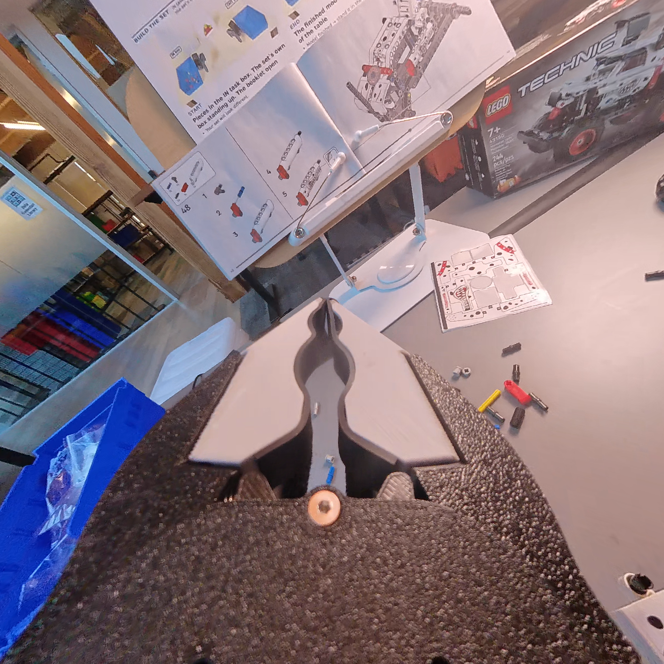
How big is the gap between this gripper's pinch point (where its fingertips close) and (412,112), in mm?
274

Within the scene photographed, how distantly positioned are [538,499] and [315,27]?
0.407 meters

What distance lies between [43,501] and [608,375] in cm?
77.7

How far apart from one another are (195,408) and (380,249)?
1.580ft

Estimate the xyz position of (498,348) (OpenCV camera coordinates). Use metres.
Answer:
(0.166, 0.017, 0.279)

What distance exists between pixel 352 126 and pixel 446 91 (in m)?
0.104

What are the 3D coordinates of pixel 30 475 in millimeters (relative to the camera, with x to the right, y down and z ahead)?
(-512, 243, 474)

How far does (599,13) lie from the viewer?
298mm

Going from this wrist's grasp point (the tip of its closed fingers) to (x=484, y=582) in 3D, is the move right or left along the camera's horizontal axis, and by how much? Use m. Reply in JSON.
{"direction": "right", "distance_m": 0.024}

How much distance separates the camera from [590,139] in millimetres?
358

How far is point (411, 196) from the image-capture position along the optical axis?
2003mm

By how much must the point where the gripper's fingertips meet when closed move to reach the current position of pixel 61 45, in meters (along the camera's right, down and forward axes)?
(-2.309, -2.431, 2.225)

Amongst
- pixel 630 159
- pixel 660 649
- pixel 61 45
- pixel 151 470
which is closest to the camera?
pixel 151 470

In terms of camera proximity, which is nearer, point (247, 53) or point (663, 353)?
point (663, 353)

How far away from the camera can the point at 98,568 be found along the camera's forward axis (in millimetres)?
47

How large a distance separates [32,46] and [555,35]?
3.974 meters

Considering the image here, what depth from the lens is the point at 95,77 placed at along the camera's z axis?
8.971ft

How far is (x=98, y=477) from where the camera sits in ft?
1.150

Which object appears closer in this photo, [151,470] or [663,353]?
[151,470]

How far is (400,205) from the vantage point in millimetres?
2056

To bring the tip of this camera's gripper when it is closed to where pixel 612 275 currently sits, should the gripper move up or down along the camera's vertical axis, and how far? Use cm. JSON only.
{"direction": "up", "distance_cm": 3.9}

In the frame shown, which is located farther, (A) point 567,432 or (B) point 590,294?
(B) point 590,294

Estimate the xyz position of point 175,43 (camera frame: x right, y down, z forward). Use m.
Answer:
(-0.153, -0.281, 0.272)

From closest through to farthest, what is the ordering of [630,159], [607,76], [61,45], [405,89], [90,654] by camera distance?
[90,654] < [405,89] < [607,76] < [630,159] < [61,45]

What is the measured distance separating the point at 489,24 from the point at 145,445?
45.2 cm

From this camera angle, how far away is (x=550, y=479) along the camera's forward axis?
7.81 inches

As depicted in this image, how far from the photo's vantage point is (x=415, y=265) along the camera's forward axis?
1.372 ft
